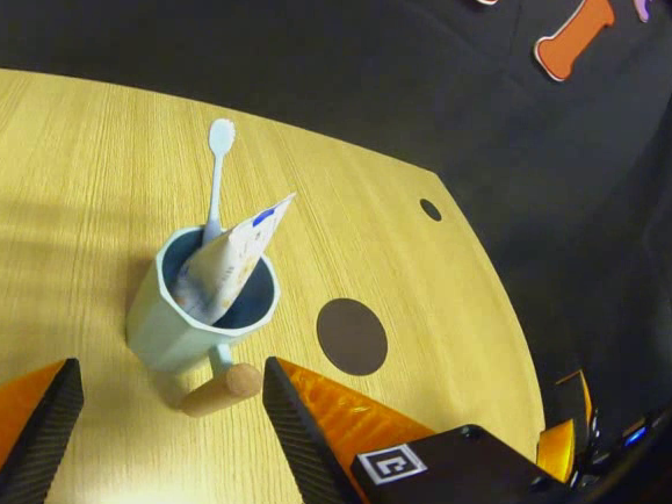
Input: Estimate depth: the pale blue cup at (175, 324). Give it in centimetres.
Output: The camera is 18 centimetres from the pale blue cup at (175, 324).
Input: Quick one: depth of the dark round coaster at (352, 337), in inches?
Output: Approximately 15 inches.
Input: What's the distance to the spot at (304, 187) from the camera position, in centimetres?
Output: Approximately 52 centimetres.
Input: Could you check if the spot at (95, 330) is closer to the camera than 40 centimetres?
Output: yep
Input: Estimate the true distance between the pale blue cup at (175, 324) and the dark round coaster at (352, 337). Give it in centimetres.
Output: The distance is about 23 centimetres.
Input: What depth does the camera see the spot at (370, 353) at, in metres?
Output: Roughly 0.39 metres.
